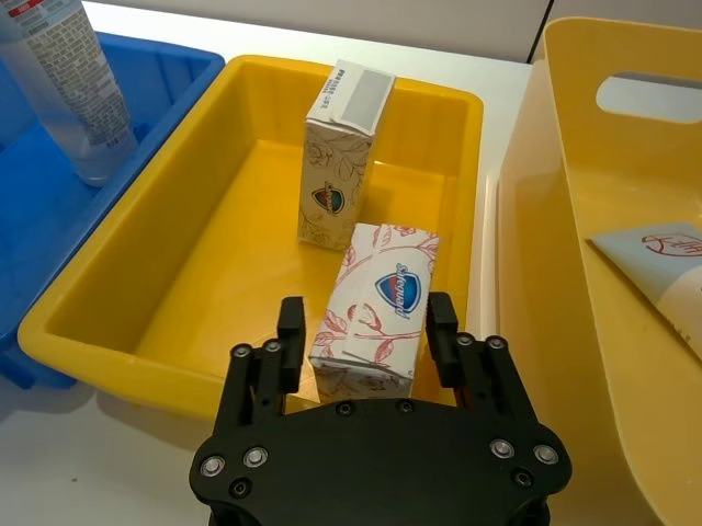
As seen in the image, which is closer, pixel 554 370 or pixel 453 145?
pixel 554 370

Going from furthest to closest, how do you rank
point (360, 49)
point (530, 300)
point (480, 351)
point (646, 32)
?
point (360, 49)
point (646, 32)
point (530, 300)
point (480, 351)

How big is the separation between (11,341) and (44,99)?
136 mm

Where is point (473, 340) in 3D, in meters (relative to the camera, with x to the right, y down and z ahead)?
(0.043, 0.028, 0.155)

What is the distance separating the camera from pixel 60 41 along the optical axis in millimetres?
221

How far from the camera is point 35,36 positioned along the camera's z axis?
0.211 meters

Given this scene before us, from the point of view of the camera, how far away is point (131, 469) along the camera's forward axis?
0.693 ft

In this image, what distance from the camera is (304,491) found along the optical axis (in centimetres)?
9.9

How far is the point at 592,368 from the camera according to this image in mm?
134

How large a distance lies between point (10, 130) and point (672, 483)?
1.628ft

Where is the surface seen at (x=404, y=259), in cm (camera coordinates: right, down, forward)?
(1.9, -0.1, 15.9)

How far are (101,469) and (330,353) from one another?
0.512ft

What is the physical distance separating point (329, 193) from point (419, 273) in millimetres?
110

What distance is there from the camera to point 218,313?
25.9cm

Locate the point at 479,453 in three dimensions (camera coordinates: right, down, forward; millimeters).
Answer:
(31, 48, 106)

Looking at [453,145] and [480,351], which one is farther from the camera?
[453,145]

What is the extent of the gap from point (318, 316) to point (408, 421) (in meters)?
0.153

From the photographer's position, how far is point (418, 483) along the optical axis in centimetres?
9.9

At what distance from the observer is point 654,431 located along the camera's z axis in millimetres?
237

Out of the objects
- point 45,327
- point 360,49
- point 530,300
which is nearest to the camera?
point 45,327

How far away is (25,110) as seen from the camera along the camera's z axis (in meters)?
0.340

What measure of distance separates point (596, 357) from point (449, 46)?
0.433 m

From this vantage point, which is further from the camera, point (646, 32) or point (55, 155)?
point (55, 155)
